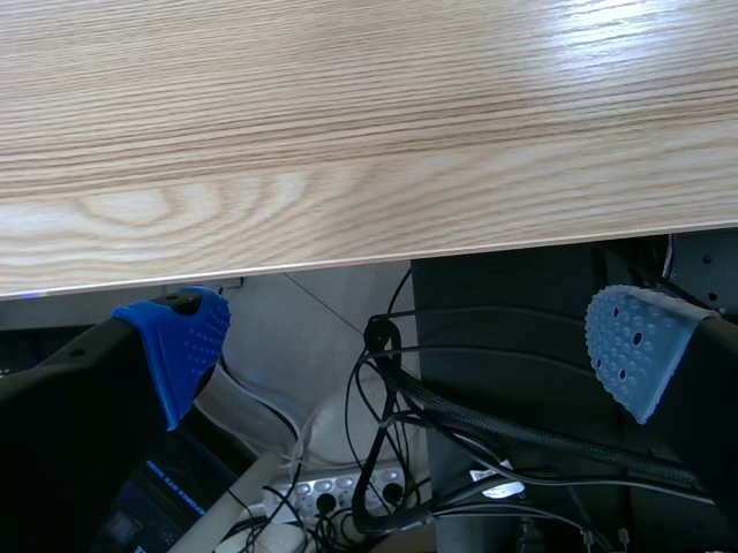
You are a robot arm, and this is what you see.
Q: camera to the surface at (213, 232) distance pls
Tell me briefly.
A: From the viewpoint of this photo, the surface at (213, 232) is 0.167 meters away.
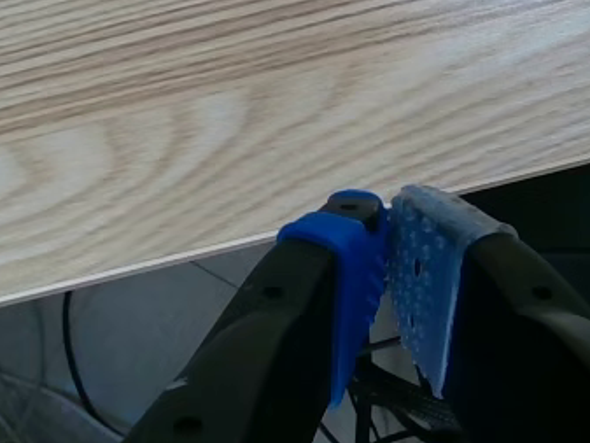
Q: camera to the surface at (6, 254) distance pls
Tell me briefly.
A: From the viewpoint of this photo, the surface at (6, 254) is 0.159 meters away.
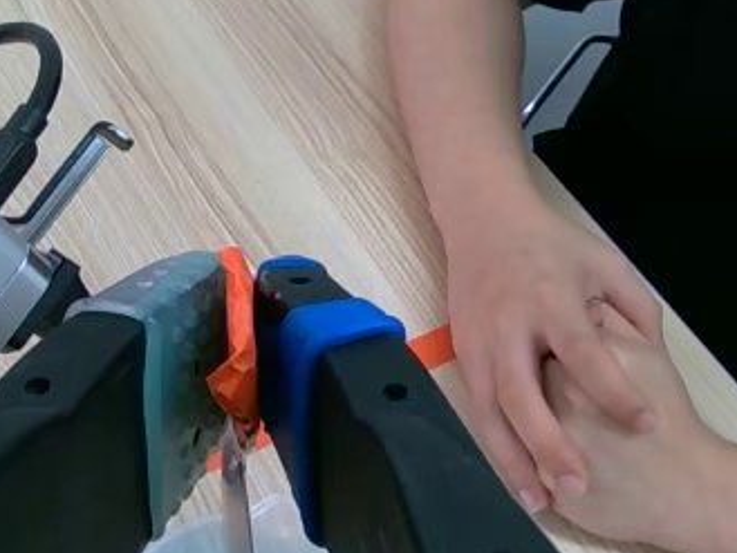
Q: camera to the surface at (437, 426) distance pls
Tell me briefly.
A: From the viewpoint of this photo, the surface at (437, 426) is 0.084 meters away.
